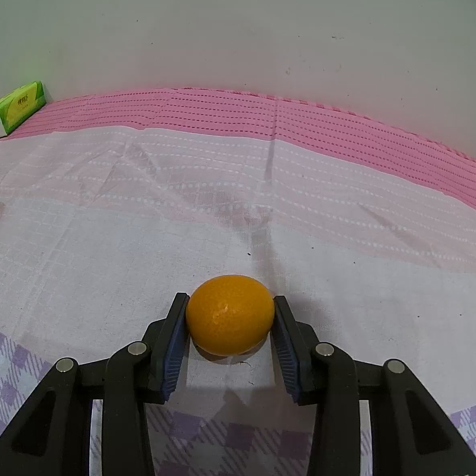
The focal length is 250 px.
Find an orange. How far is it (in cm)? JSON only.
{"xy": [230, 314], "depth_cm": 9.4}
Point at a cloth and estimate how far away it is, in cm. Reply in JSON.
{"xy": [312, 215], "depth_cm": 17.3}
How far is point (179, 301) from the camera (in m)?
0.107
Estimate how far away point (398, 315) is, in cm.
12.5
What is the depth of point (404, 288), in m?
0.137
